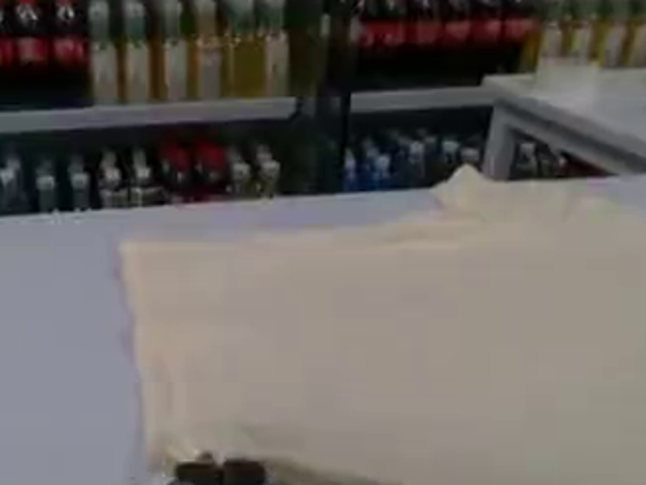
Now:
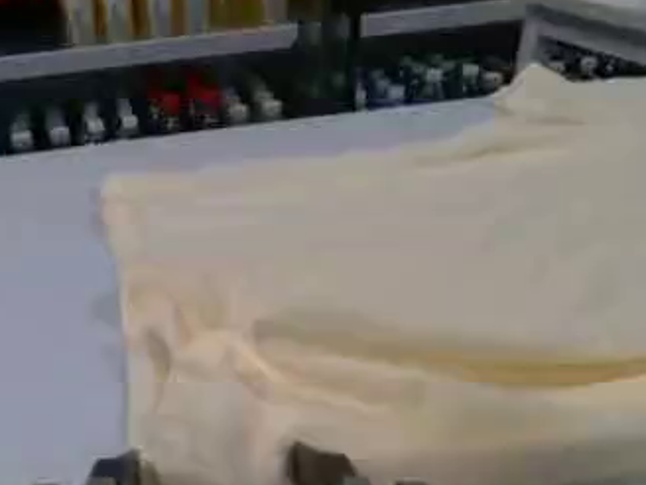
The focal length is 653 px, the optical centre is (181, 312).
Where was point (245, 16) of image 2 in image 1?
[251, 89]
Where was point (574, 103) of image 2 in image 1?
[494, 202]
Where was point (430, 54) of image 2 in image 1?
[415, 128]
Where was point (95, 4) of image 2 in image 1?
[119, 71]
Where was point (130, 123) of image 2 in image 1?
[144, 174]
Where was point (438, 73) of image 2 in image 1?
[421, 147]
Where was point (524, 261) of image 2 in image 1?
[422, 324]
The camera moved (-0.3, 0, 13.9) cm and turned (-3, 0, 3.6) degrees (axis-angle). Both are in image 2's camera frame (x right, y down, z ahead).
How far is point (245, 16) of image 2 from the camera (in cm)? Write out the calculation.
In image 1: (251, 89)
Lens distortion: small
Corrected for the turn = (251, 89) rotated by (3, 0, -3.6) degrees = (237, 46)
Parallax in y = 46 - 16 = 30 px
Pixels from centre = 46 - 312 = -266 px
Depth = (focal length · move down - pixels from centre · move ahead) / parallax = (653 · 0 - (-266) · 13.9) / 30 = (0 - (-3697.4)) / 30 = 3697.4 / 30 = 123.2 cm
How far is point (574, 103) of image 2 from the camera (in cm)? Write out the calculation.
In image 1: (494, 202)
Lens distortion: small
Corrected for the turn = (494, 202) rotated by (3, 0, -3.6) degrees = (489, 147)
Parallax in x = 489 - 574 = -85 px
Pixels from centre = 489 - 181 = 308 px
Depth = (focal length · move right - pixels from centre · move ahead) / parallax = (653 · (-0.3) - 308 · 13.9) / (-85) = (-195.9 - 4281.2) / (-85) = -4477.1 / (-85) = 52.7 cm
